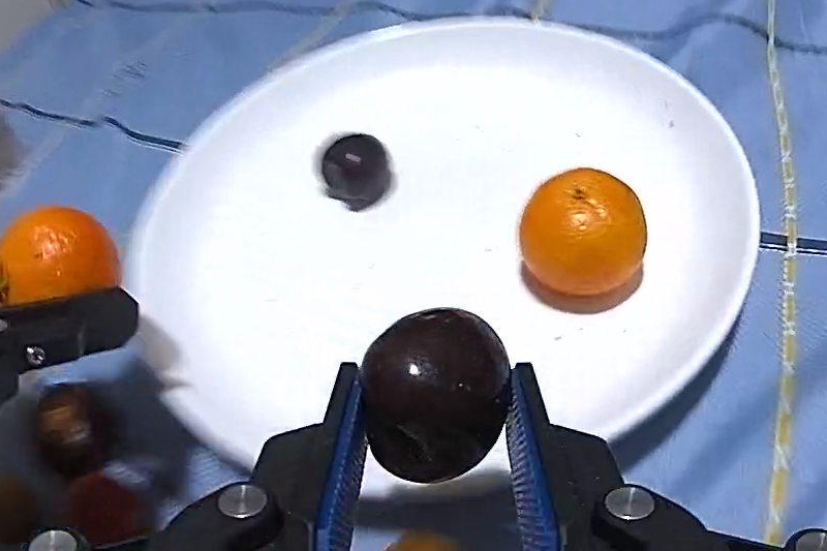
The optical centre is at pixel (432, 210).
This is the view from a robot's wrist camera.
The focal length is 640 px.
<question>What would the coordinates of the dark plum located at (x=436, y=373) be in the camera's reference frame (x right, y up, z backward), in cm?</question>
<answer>(0.0, -2.6, -10.7)</answer>
